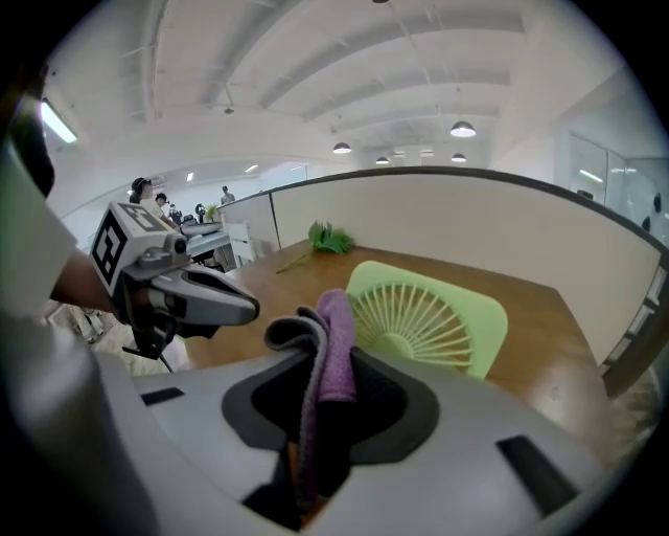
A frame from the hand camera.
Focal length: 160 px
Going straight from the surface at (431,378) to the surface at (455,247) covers 47.0 cm.
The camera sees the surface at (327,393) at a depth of 7.6 cm.
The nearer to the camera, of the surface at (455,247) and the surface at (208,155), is the surface at (455,247).
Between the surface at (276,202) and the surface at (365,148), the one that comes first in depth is the surface at (276,202).
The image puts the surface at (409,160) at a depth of 455.1 cm.
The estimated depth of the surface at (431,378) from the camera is 5.8 cm.
